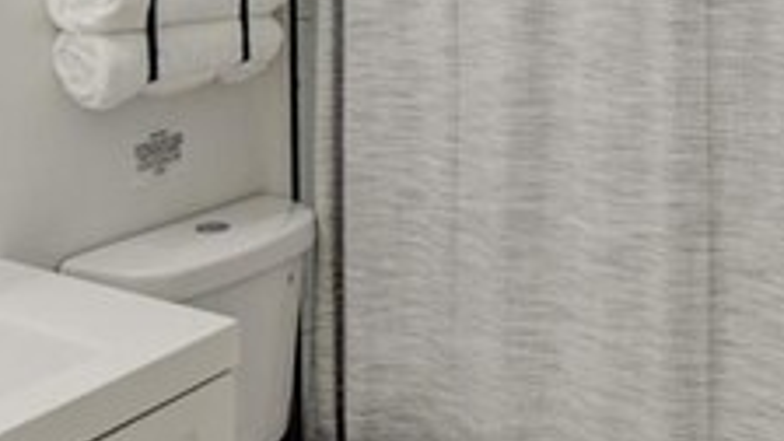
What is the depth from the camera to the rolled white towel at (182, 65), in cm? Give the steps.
Opposite edges: (52, 70), (283, 51)
Physical size across the view ≈ 34.9 cm
Apparent size = √((283 - 52)² + (70 - 51)²) = 232 px
Focal length ≈ 1240 px
Depth = focal length × physical size / apparent size = 1240 × 34.9 / 232 = 186.5 cm
